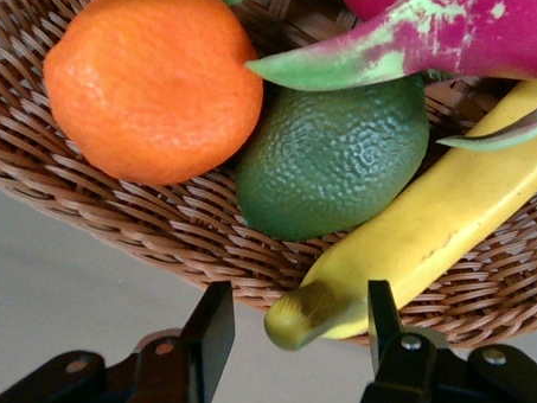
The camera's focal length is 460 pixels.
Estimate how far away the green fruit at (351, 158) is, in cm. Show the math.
Real span ~ 7.2 cm
Edge pixels: (236, 168), (425, 152)
Span in the image = sqrt((425 - 236)**2 + (168 - 152)**2) = 190 px
Distance = focal length * real span / span in the image = 460 * 7.2 / 190 = 17.4 cm
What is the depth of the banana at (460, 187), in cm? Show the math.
Real span ~ 3.4 cm
Edge pixels: (438, 160), (494, 229)
Span in the image = sqrt((494 - 438)**2 + (229 - 160)**2) = 89 px
Distance = focal length * real span / span in the image = 460 * 3.4 / 89 = 17.6 cm
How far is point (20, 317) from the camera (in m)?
0.253
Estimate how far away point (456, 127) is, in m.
0.217
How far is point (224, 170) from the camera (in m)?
0.213
